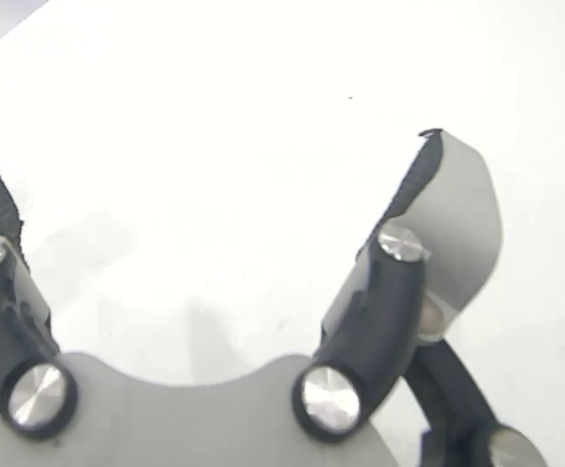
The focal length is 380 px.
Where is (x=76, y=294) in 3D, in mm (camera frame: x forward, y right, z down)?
(257, -142, 41)

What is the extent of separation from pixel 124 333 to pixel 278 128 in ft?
0.60

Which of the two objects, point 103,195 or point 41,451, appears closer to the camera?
point 41,451

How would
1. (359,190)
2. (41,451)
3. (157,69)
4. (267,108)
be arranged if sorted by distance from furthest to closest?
(157,69) > (267,108) > (359,190) > (41,451)

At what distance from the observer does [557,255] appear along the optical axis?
0.23 meters

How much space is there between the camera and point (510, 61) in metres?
0.29

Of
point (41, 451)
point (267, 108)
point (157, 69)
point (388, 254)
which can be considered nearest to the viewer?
point (41, 451)

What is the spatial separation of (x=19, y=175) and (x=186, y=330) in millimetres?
227

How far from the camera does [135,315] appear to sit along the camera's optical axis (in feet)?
0.80

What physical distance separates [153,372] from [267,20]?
34.0 centimetres

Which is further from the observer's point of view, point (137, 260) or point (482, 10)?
point (482, 10)

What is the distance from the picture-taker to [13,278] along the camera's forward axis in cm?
7.2

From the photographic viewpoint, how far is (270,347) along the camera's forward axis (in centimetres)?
22.6

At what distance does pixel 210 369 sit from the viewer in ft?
0.74

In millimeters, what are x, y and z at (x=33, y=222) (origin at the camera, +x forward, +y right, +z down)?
(287, -205, -6)

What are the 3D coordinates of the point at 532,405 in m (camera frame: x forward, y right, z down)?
(0.203, 0.100, 0.065)

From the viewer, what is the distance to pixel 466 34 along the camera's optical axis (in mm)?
312

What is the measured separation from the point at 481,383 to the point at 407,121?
0.16 metres

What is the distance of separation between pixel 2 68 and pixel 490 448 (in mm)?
561

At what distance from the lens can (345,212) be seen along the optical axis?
25.7cm

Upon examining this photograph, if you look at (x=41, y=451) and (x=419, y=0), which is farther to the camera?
(x=419, y=0)

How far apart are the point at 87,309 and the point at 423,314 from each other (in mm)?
229

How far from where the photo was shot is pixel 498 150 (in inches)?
10.28
